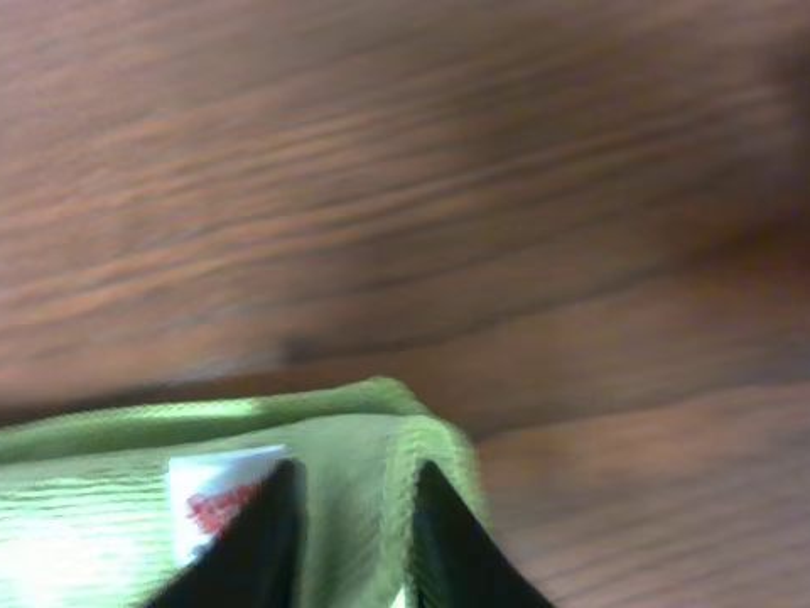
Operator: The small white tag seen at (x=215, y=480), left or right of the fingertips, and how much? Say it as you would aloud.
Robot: left: thirty-one millimetres
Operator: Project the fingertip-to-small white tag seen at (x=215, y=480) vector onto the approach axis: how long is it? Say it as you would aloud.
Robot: twenty-three millimetres
